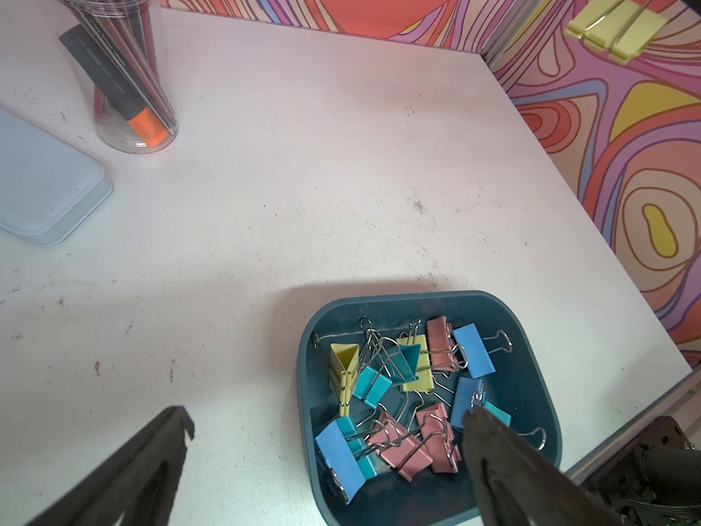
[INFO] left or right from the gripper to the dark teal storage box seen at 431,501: right
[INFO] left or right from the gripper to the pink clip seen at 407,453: right
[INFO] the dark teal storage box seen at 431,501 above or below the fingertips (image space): below
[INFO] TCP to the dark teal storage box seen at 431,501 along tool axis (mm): 65
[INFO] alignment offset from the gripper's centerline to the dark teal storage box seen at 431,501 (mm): right 86, then down 179
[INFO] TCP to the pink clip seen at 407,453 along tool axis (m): 0.101
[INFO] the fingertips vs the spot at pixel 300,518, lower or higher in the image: higher
